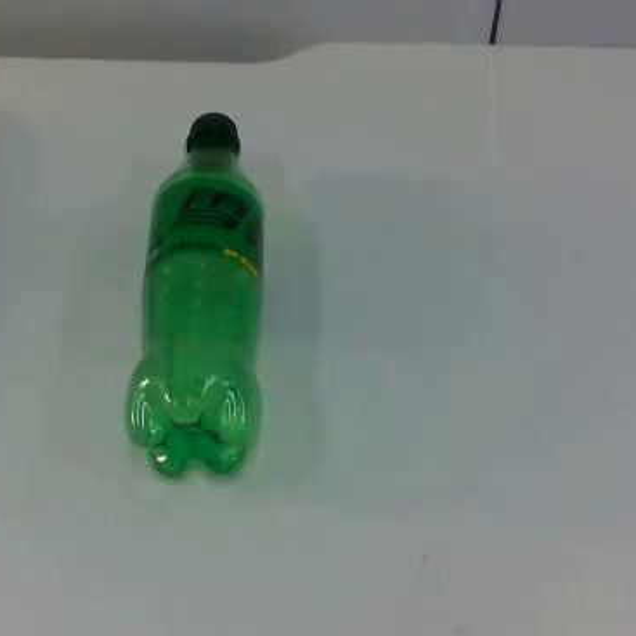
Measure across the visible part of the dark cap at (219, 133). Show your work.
True size ≈ 2.7 cm
Edge pixels: (190, 131), (238, 135)
Size in pixels = √((238 - 190)² + (135 - 131)²) = 48 px
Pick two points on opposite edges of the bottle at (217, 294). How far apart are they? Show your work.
True size ≈ 5.6 cm
Edge pixels: (144, 294), (260, 295)
Size in pixels = √((260 - 144)² + (295 - 294)²) = 116 px
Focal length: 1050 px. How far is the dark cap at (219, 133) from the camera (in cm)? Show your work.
Distance from the camera = focal length × true size / size in pixels = 1050 × 2.7 / 48 = 59.1 cm
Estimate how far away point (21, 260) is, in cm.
59.8
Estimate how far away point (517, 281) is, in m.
0.562
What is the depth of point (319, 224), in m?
0.603
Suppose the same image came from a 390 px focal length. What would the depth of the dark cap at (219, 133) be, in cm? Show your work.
Distance from the camera = focal length × true size / size in pixels = 390 × 2.7 / 48 = 21.9 cm
